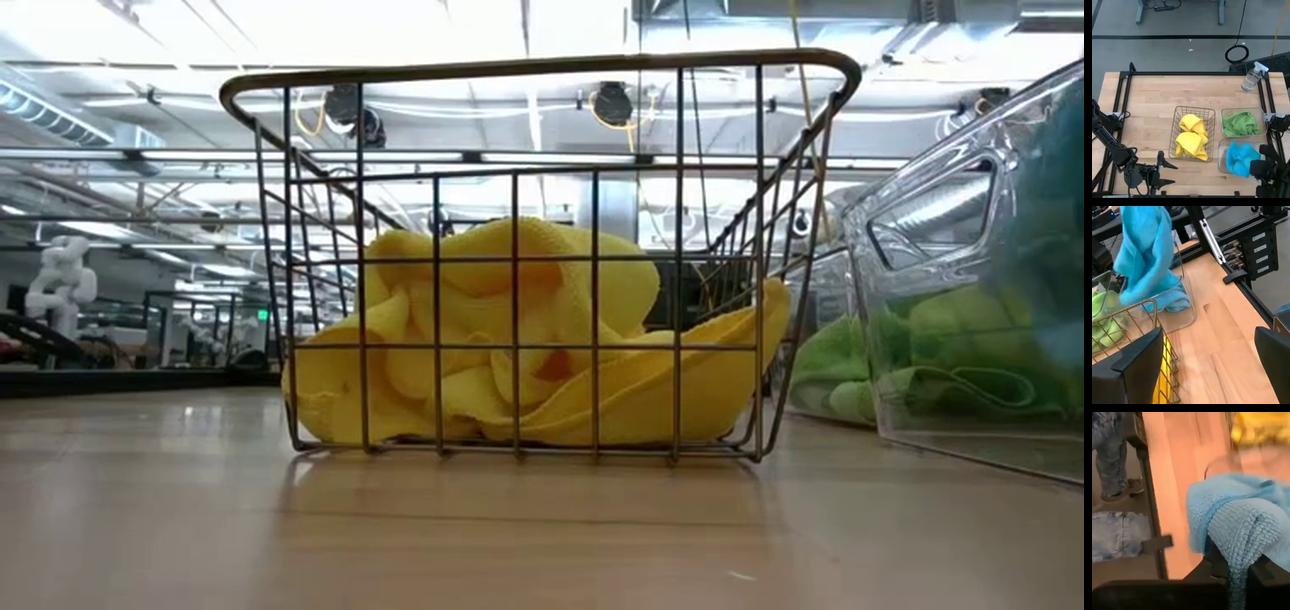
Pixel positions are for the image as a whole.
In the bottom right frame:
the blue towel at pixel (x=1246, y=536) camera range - 7.6 cm
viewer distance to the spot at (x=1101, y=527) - 55.5 cm
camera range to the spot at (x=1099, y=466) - 88.3 cm
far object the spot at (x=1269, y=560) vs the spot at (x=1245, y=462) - the spot at (x=1245, y=462)
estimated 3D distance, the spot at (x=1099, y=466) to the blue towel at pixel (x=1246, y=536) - 94.4 cm
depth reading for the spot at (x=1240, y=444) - 36.7 cm
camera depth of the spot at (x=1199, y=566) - 6.8 cm
